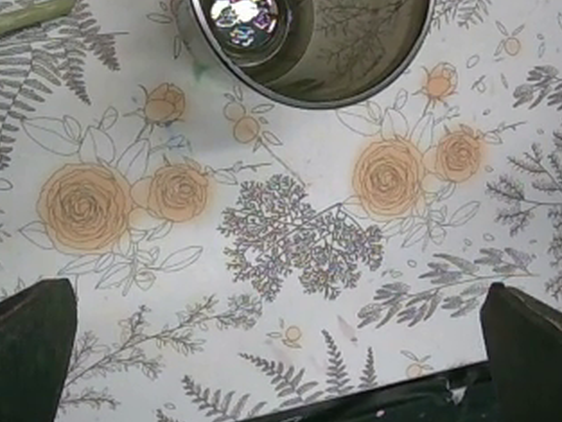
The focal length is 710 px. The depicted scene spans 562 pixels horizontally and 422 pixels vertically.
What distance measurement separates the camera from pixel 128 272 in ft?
1.04

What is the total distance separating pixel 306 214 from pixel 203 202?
2.00 inches

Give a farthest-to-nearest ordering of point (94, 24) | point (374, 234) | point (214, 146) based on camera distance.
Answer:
point (374, 234)
point (214, 146)
point (94, 24)

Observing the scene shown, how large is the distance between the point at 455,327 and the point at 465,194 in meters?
0.07

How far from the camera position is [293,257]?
34.2 cm

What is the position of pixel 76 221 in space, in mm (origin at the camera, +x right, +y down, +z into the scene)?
(-89, 5, 307)

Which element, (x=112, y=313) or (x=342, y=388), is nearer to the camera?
(x=112, y=313)

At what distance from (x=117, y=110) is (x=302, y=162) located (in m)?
0.09

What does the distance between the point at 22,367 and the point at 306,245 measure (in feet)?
0.75

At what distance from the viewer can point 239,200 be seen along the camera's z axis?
1.082 feet

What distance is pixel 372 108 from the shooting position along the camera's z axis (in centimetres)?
34.6

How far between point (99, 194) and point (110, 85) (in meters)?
0.05

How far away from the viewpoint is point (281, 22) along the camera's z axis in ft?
1.07

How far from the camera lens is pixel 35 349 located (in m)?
0.13

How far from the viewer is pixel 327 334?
1.156 feet

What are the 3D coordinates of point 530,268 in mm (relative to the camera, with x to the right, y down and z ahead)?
(138, 32, 389)

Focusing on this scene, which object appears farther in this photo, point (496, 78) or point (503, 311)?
point (496, 78)

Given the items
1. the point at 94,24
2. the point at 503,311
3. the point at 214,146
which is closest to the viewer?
the point at 503,311

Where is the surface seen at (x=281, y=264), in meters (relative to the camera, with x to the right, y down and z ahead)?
(0.000, 0.026, 0.340)

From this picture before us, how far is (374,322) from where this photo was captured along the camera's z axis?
0.36 m

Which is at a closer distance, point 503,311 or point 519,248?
point 503,311

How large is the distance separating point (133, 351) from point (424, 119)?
0.595 ft

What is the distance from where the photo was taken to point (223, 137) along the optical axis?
1.062 ft
